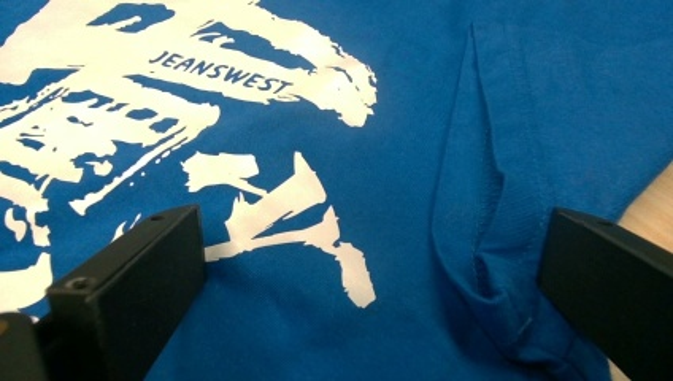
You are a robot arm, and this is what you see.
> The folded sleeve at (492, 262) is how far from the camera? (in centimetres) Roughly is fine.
8 centimetres
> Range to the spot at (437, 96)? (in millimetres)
112 millimetres
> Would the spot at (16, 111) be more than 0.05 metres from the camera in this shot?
yes
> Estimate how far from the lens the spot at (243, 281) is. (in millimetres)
79 millimetres
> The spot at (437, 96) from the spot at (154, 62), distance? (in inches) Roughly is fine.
4 inches
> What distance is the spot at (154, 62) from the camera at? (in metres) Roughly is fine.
0.13 metres
